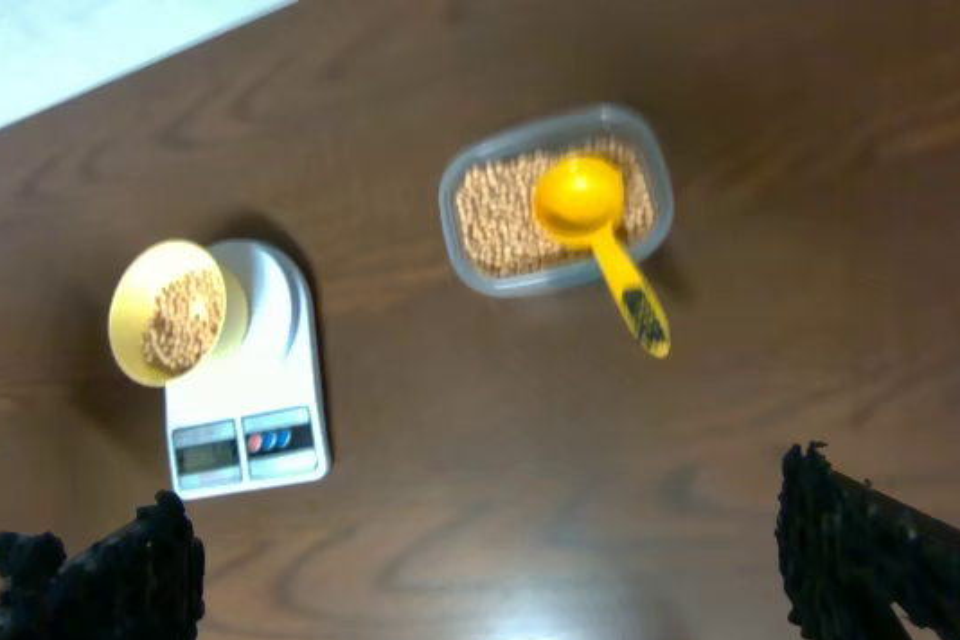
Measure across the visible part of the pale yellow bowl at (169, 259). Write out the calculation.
True size ≈ 12.1 cm
Edges: (109, 339), (236, 278)
Apparent size = √((236 − 109)² + (339 − 278)²) = 141 px
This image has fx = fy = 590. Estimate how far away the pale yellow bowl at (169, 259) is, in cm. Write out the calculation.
Distance = focal length × true size ÷ apparent size = 590 × 12.1 ÷ 141 = 50.6 cm
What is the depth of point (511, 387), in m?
0.47
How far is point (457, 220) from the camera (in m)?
0.44
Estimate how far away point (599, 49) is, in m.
0.51
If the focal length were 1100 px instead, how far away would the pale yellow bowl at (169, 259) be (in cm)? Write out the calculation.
Distance = focal length × true size ÷ apparent size = 1100 × 12.1 ÷ 141 = 94.4 cm
